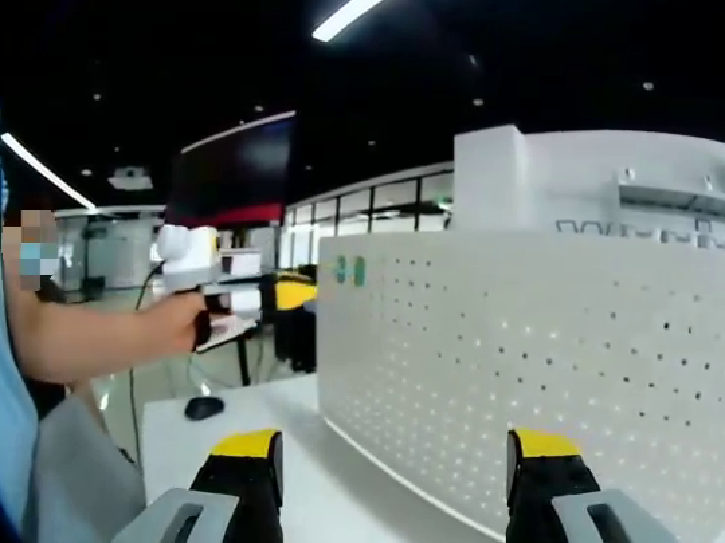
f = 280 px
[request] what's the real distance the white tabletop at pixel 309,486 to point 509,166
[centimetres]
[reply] 281.0
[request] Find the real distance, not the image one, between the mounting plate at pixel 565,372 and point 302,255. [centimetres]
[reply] 546.7
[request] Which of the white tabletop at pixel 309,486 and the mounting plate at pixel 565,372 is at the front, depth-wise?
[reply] mounting plate
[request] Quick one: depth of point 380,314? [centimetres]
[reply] 39.1
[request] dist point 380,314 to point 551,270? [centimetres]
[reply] 23.7
